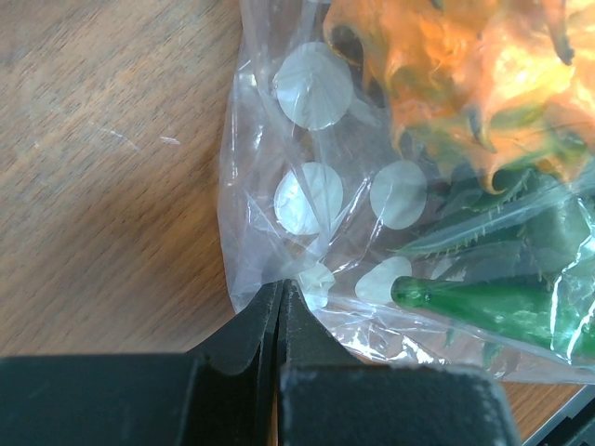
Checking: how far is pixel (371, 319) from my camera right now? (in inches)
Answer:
About 6.5 inches.
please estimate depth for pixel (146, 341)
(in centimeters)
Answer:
About 14.3 centimeters.
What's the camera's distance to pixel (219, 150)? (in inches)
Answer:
About 5.1 inches.
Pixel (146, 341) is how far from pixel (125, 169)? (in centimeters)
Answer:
About 6.9 centimeters.
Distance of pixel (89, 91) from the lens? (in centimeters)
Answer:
About 11.1 centimeters.
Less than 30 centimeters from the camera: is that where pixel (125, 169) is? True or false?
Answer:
True.
